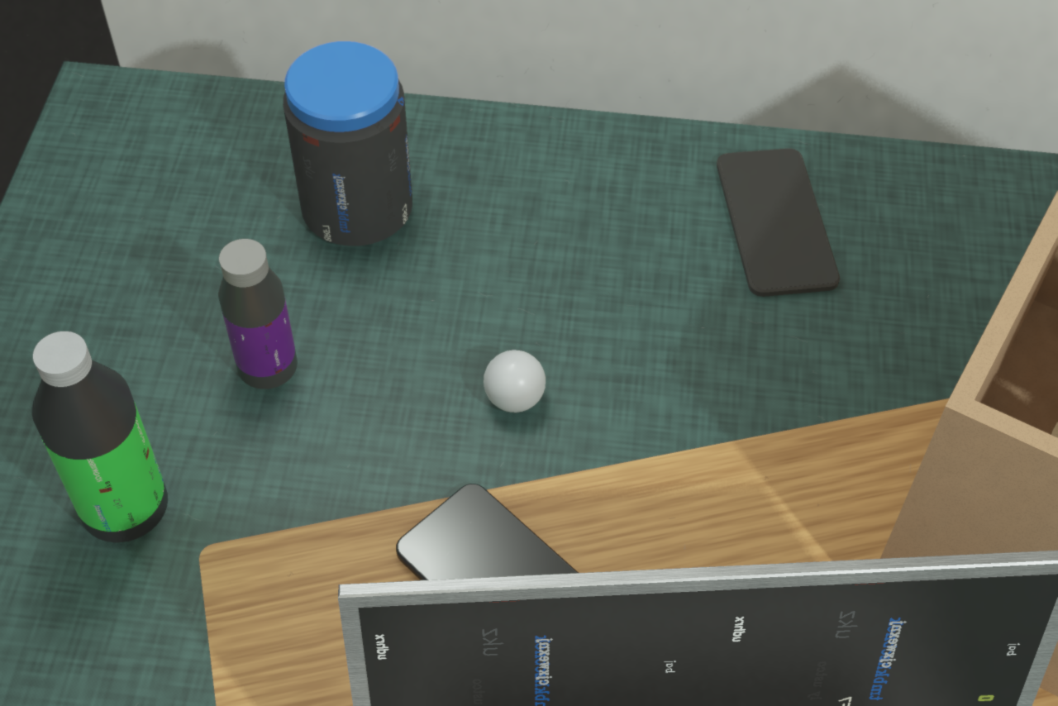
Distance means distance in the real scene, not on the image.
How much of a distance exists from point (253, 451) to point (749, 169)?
444 millimetres

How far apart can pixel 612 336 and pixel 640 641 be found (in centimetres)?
37.2

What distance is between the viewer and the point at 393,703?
0.75 metres

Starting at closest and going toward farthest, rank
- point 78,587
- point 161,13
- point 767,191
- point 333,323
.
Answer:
point 78,587 → point 333,323 → point 767,191 → point 161,13

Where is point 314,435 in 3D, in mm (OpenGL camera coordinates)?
(-148, -57, -1010)

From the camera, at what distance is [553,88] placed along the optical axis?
4.414 ft

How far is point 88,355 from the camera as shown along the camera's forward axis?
0.84m

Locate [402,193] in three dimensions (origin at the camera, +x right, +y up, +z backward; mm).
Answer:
(-94, 118, -1089)

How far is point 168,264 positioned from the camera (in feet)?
3.60

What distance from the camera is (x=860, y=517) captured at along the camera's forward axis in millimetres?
976

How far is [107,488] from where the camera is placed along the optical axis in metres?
0.91

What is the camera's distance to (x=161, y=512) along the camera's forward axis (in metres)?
0.97

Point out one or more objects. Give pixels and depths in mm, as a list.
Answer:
- bottle [255,316]: 966 mm
- jar [349,142]: 1014 mm

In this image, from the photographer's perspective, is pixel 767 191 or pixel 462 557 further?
pixel 767 191

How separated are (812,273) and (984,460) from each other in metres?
0.33

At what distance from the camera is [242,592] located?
3.081 ft

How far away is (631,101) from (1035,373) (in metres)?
0.47

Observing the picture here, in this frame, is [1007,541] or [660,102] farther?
[660,102]
